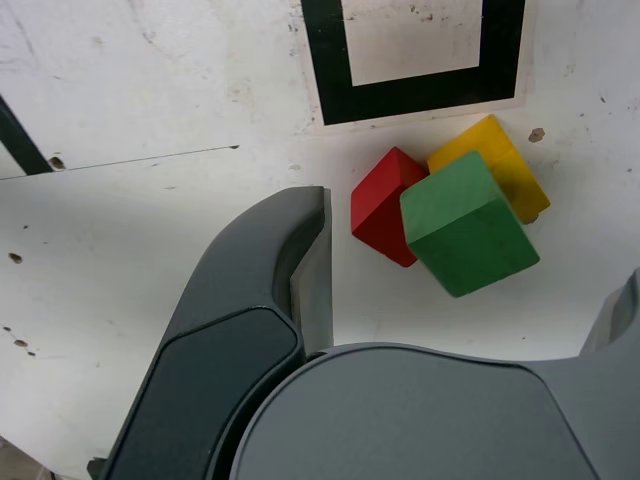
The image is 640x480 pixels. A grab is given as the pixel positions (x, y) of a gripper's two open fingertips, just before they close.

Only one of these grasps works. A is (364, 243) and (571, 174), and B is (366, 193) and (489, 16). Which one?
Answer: A

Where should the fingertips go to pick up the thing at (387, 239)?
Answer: [[419, 269], [533, 140]]

